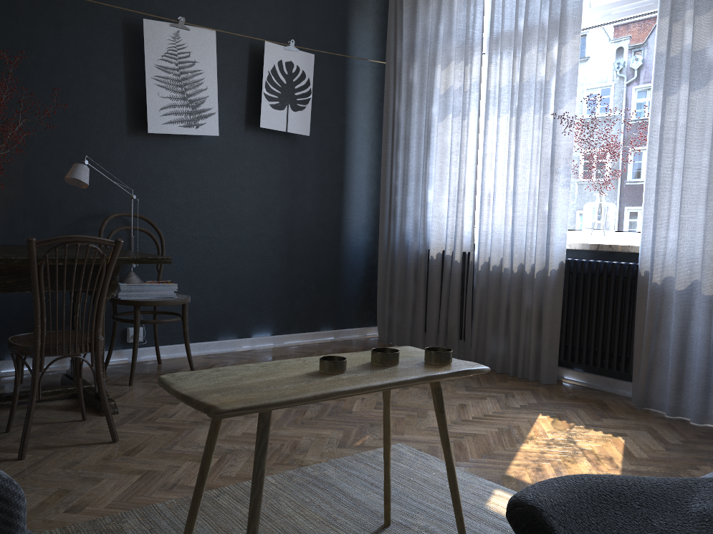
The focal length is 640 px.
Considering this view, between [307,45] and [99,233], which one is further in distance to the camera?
[307,45]

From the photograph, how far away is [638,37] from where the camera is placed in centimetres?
370

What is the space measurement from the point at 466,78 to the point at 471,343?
178 cm

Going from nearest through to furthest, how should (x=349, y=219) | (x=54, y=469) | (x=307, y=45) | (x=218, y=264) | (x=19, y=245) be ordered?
(x=54, y=469), (x=19, y=245), (x=218, y=264), (x=307, y=45), (x=349, y=219)

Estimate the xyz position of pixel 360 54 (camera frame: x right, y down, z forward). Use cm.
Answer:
(3, -163, 488)

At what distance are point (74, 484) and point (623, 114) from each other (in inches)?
125

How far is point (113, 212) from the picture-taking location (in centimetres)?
381

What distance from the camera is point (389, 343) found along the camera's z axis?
488 cm

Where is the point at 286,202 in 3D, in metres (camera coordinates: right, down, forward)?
(-0.50, -0.46, 4.57)

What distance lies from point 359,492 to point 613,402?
73.3 inches

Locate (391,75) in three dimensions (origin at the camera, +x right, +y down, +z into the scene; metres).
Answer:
(0.26, -1.43, 4.77)

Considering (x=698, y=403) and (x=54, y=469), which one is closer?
(x=54, y=469)

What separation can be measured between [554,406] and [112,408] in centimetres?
215

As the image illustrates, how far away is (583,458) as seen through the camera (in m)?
2.51

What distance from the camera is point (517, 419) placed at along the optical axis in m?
3.00

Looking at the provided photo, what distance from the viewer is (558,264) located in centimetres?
367

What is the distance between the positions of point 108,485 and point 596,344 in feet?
8.64

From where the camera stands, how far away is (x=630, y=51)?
3738mm

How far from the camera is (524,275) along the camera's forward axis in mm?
3806

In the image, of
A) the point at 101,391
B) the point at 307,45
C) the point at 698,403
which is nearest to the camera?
the point at 101,391

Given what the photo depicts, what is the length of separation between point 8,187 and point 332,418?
218cm

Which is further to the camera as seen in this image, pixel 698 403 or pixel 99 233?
pixel 99 233

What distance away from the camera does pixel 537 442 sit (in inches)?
106
